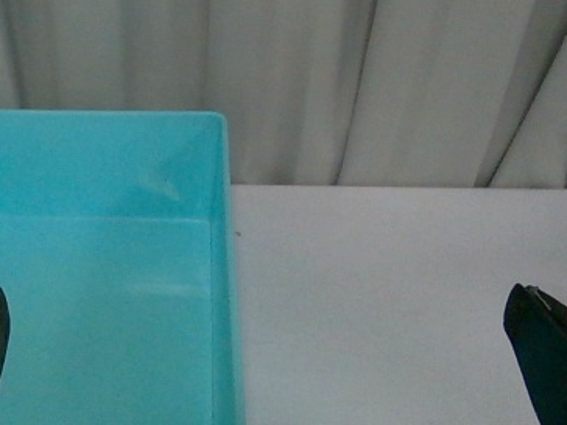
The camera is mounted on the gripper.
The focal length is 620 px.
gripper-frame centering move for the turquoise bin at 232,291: right by 0.012 metres; down by 0.147 metres
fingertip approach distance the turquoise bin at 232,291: 0.163 metres
